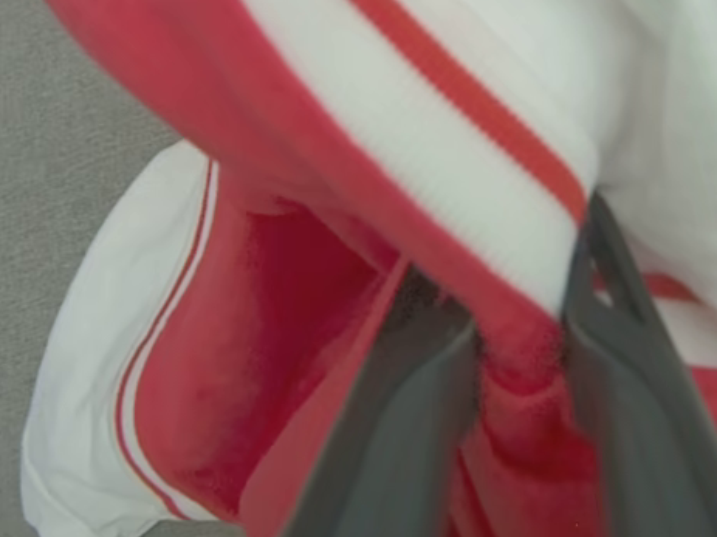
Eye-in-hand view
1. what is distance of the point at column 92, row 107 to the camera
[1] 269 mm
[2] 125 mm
1
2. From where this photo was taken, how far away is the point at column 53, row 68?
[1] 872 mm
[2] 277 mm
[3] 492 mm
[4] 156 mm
2
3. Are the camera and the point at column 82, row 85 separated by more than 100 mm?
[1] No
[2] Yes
2
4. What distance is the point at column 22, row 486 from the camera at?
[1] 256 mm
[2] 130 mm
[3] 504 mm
1
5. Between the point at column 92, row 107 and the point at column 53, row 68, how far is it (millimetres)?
24 mm
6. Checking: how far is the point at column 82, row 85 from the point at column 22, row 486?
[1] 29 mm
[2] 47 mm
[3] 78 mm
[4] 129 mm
4
